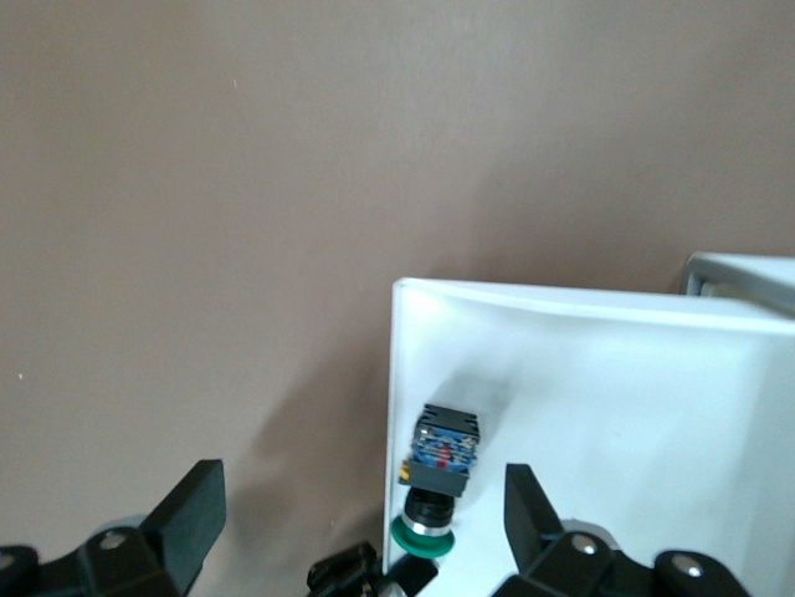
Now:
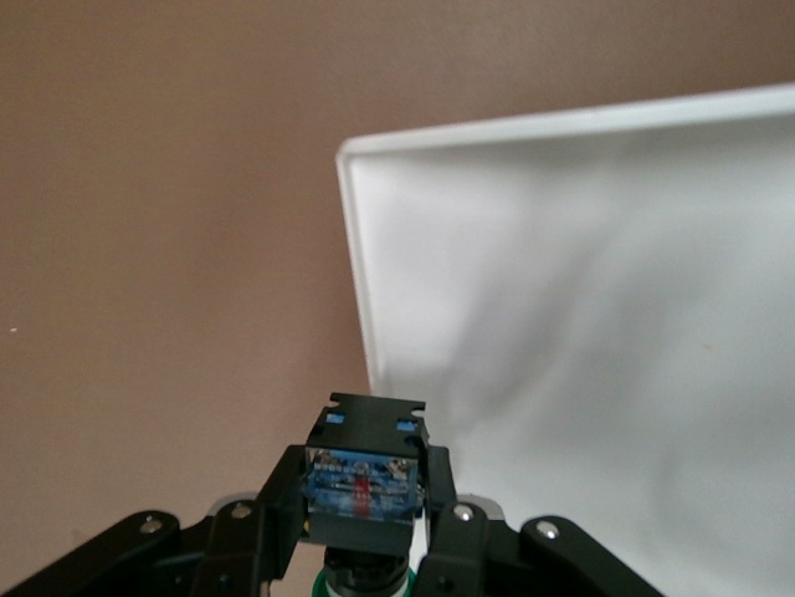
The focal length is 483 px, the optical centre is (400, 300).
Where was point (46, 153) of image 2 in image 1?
[92, 250]
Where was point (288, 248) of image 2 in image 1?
[276, 340]
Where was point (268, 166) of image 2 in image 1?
[269, 282]
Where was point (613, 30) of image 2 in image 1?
[503, 231]
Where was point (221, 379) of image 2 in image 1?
[208, 432]
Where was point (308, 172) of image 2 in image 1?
[297, 290]
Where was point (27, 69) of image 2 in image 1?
[91, 192]
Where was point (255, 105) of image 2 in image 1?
[264, 241]
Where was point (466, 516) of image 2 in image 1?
on the gripper
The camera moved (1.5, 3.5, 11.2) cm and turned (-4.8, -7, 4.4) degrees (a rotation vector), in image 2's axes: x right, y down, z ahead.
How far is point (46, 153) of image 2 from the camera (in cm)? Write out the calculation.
Match in image 1: (92, 250)
Lens distortion: small
Corrected for the turn = (92, 250) rotated by (4.8, 7, -4.4) degrees = (163, 234)
Disparity in x = 163 - 46 = 117 px
Pixels from centre = 163 - 400 = -237 px
Depth = (focal length × move right - pixels from centre × move ahead) / disparity = (483 × 1.5 - (-237) × 11.2) / 117 = (724.5 - (-2654.4)) / 117 = 3378.9 / 117 = 28.9 cm
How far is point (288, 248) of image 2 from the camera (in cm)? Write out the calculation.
Match in image 1: (276, 340)
Lens distortion: small
Corrected for the turn = (276, 340) rotated by (4.8, 7, -4.4) degrees = (339, 306)
Disparity in y = 306 - 248 = 58 px
Pixels from centre = 306 - 300 = 6 px
Depth = (focal length × move down - pixels from centre × move ahead) / disparity = (483 × 3.5 - 6 × 11.2) / 58 = (1690.5 - 67.2) / 58 = 1623.3 / 58 = 28.0 cm
